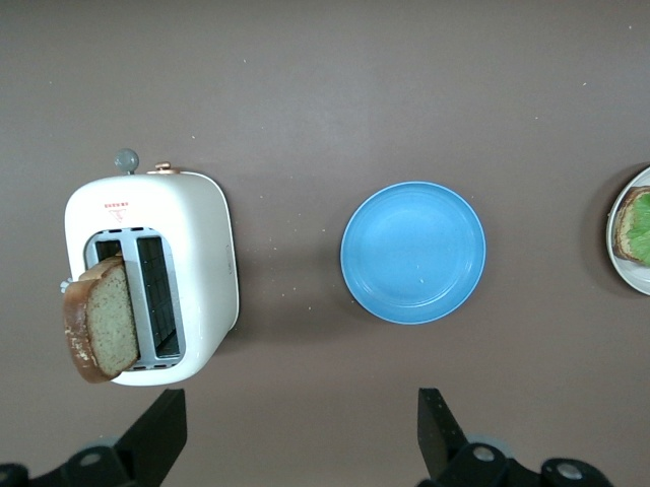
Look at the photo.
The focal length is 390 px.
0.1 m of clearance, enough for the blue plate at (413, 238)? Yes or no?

No.

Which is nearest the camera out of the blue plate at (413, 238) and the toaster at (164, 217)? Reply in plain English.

That would be the toaster.

